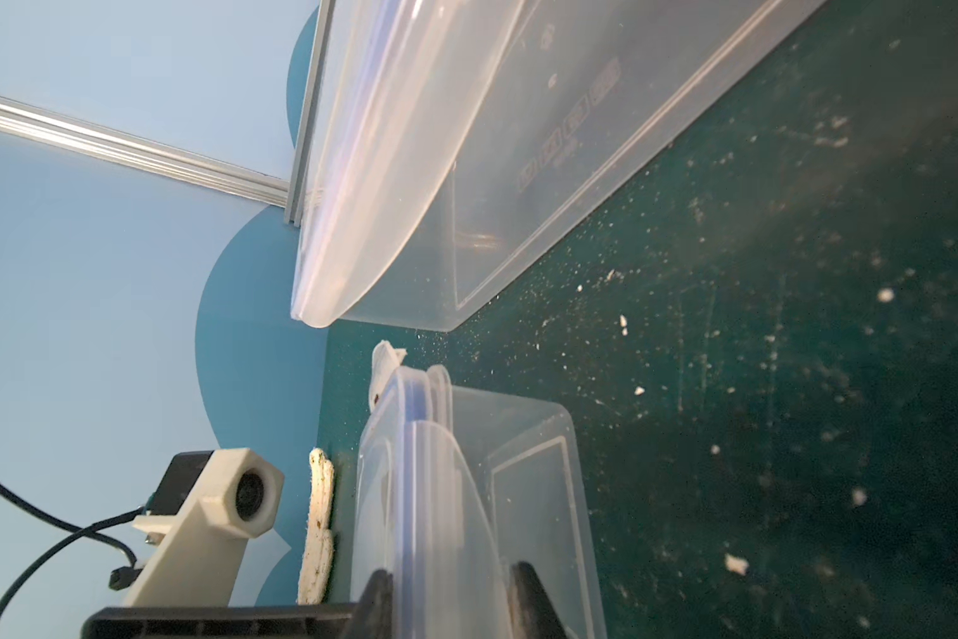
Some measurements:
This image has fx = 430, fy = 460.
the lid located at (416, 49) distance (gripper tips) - 109 millimetres
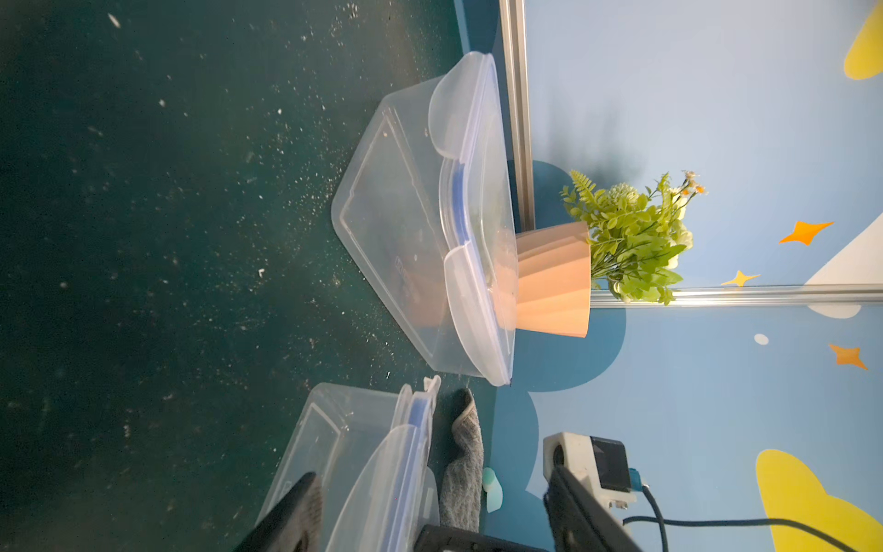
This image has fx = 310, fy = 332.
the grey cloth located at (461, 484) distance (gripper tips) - 308 millimetres
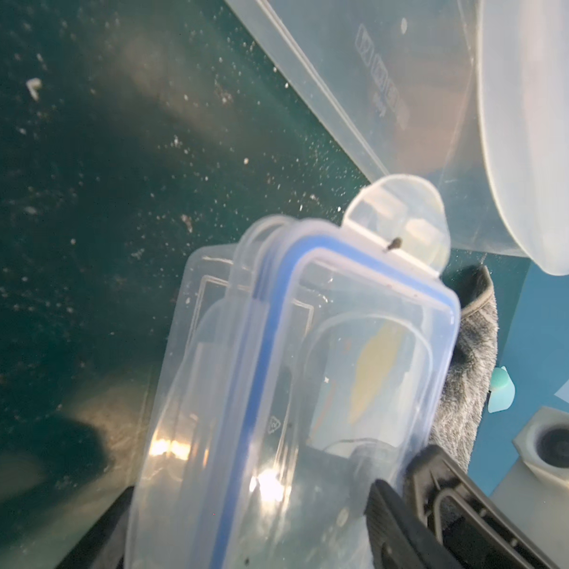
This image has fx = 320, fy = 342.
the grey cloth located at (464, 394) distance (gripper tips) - 258 millimetres
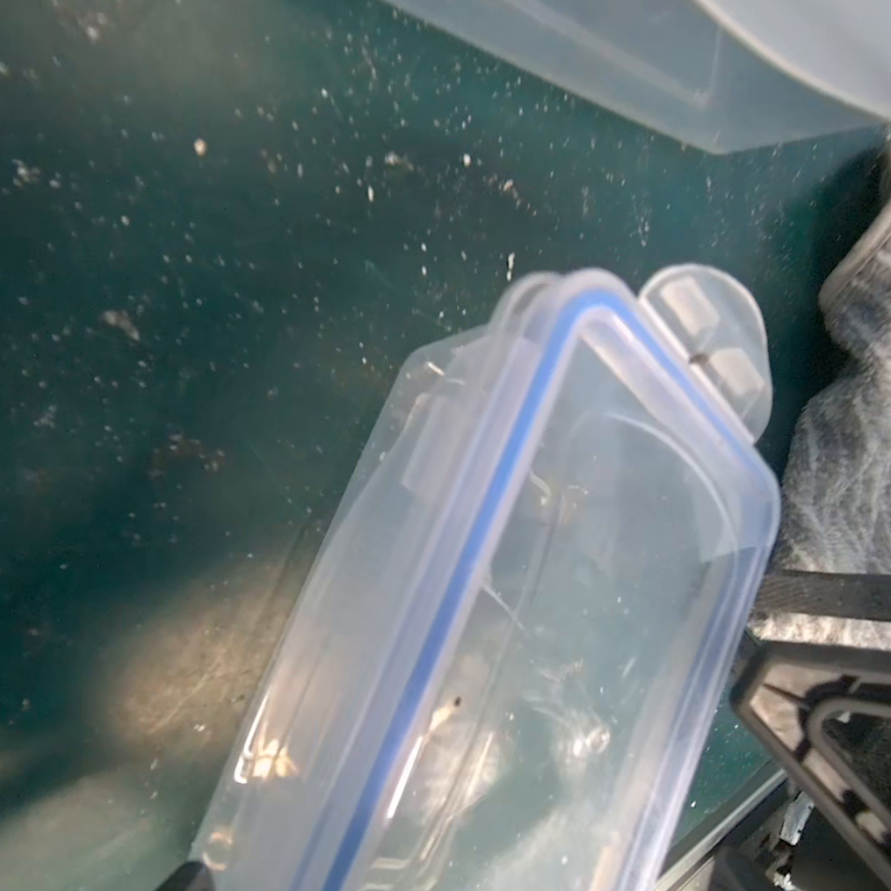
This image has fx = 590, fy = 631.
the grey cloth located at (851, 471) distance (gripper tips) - 258 millimetres
